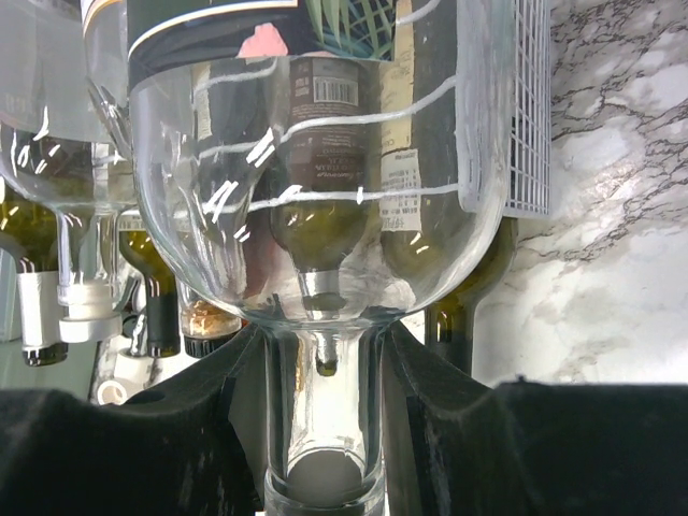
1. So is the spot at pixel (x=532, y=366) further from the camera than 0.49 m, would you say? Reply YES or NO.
NO
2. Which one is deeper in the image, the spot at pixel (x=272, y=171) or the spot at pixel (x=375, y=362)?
spot at pixel (x=375, y=362)
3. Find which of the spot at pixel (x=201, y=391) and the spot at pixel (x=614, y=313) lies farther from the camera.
spot at pixel (x=614, y=313)
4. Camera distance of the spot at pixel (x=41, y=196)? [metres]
0.231
